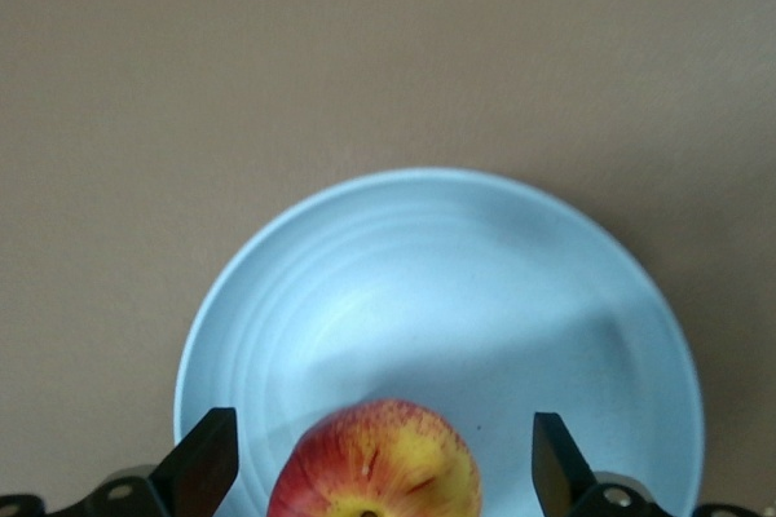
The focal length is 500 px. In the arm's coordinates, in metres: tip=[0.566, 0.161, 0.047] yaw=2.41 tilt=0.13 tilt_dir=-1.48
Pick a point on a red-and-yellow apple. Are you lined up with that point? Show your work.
Red-and-yellow apple: pixel (380, 480)
Spot straight below the gripper: (386, 441)
Gap right in the image ≈ -0.001 m
Gap up in the image ≈ -0.009 m
Image right, in the arm's axes = (cos(yaw), sin(yaw)) = (cos(2.41), sin(2.41)) = (-0.744, 0.668)
Image up, in the arm's axes = (-sin(yaw), cos(yaw)) = (-0.668, -0.744)
Move = gap right × image right + gap up × image up = -0.001 × (-0.744, 0.668) + (-0.009) × (-0.668, -0.744) = (0.007, 0.006) m
Goal = tip + move = (0.566, 0.161) + (0.007, 0.006) = (0.573, 0.167) m
Distance to move = √(0.007² + 0.006²) = 0.009 m
Lined up (within 0.02 m)? 0.009 < 0.02, so yes
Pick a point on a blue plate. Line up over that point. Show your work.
Blue plate: pixel (453, 291)
Spot straight below the gripper: (386, 441)
Gap right in the image ≈ 0.021 m
Gap up in the image ≈ 0.046 m
Image right, in the arm's axes = (cos(yaw), sin(yaw)) = (cos(2.41), sin(2.41)) = (-0.744, 0.668)
Image up, in the arm's axes = (-sin(yaw), cos(yaw)) = (-0.668, -0.744)
Move = gap right × image right + gap up × image up = 0.021 × (-0.744, 0.668) + 0.046 × (-0.668, -0.744) = (-0.046, -0.020) m
Goal = tip + move = (0.566, 0.161) + (-0.046, -0.020) = (0.520, 0.141) m
Distance to move = √((-0.046)² + (-0.020)²) = 0.050 m
Lined up before moving (within 0.02 m)? 0.050 ≥ 0.02, so no
